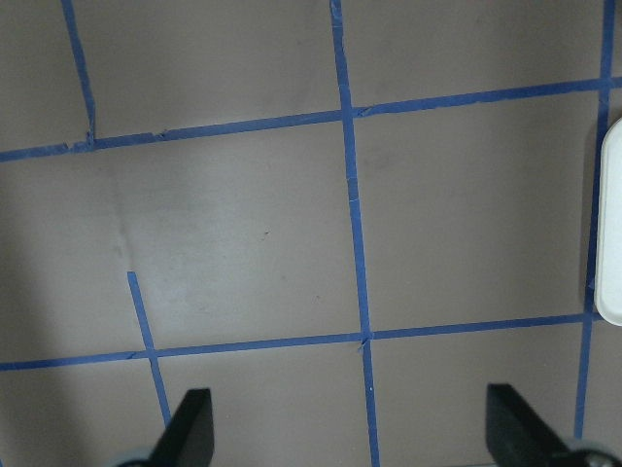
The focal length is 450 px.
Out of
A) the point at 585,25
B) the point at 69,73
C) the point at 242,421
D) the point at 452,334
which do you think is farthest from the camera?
the point at 242,421

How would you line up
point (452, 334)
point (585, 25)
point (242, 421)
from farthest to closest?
point (242, 421) → point (452, 334) → point (585, 25)

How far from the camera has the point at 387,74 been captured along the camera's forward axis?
418 millimetres

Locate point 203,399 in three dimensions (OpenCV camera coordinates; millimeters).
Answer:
(-33, 50, 137)

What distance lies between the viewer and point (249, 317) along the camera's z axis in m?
0.499

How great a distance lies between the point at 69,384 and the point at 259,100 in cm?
40.2

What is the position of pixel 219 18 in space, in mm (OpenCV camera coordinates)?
(-85, -194, 408)

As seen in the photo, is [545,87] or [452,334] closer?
[545,87]

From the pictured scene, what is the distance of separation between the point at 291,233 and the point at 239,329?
0.417 feet

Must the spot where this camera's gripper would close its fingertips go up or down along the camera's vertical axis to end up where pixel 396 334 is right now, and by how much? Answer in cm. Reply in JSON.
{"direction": "down", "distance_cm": 5.3}

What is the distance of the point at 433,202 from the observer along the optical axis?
0.452m

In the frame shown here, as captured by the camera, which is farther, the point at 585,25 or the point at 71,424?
the point at 71,424

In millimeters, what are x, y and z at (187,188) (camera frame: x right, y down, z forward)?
(-127, -46, 456)

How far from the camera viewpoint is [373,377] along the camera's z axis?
1.692 ft

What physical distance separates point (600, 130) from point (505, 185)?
0.319 feet

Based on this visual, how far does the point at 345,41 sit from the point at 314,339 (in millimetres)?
308

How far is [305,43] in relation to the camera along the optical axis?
16.23 inches

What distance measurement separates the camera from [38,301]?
50.3 centimetres

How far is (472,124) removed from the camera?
42.8cm

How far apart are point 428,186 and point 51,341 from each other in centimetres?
45.4

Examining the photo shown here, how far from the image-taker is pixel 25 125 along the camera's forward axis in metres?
0.442

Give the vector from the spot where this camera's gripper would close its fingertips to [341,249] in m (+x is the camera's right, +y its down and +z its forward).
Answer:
(0.018, -0.041, 0.311)

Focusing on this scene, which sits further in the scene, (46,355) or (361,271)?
(46,355)

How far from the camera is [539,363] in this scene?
502 millimetres

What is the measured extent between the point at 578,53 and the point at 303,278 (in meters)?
0.336

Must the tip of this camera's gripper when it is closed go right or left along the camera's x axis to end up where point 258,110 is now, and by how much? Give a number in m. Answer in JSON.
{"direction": "left", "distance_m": 0.064}

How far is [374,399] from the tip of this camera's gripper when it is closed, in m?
0.393
